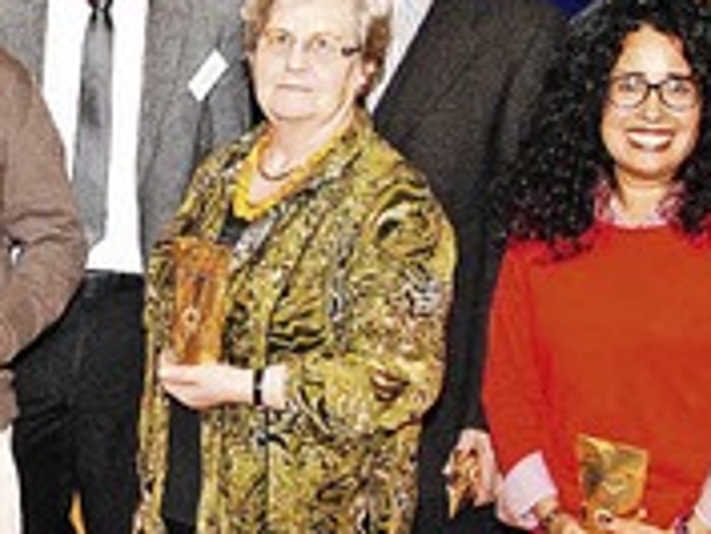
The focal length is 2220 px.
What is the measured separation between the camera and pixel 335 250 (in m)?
3.14

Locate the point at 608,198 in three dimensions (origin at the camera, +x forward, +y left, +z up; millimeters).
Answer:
(3202, -350, 95)

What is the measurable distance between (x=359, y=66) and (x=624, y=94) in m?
0.38

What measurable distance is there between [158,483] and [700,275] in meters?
0.86

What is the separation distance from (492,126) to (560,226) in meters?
0.46

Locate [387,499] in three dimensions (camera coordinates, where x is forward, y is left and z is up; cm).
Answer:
(323, -4, -34)

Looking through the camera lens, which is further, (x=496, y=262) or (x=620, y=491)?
(x=496, y=262)

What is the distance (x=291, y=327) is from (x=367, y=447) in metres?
0.20

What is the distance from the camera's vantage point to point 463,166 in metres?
3.60

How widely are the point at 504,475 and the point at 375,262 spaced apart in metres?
0.38

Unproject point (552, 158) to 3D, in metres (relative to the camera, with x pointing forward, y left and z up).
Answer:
(3.22, -0.27, 0.15)

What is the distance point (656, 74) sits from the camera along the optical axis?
314cm

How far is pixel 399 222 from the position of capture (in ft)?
10.3

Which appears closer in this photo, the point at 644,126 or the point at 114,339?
the point at 644,126

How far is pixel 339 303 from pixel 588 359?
347 mm

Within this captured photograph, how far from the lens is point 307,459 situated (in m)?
3.14

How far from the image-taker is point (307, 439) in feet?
10.3

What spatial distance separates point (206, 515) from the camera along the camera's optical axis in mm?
3226

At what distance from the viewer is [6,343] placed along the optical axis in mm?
3362

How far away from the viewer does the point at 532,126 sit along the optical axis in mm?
3304

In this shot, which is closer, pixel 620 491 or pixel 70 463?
pixel 620 491
